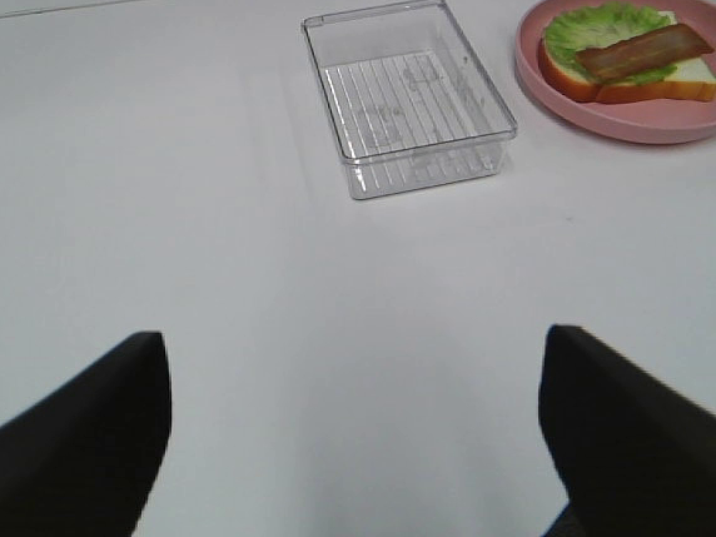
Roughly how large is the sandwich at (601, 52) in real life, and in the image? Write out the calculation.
True size ≈ 14.7 cm
Endpoints: (537, 54), (712, 49)
Size in pixels = √((712 - 537)² + (54 - 49)²) = 175 px
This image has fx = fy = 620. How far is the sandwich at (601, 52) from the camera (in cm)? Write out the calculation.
Depth = focal length × true size / size in pixels = 620 × 14.7 / 175 = 52.1 cm
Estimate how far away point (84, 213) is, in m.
0.473
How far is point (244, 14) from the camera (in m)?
0.648
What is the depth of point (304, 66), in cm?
58.8
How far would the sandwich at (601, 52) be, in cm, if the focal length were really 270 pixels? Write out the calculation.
Depth = focal length × true size / size in pixels = 270 × 14.7 / 175 = 22.7 cm
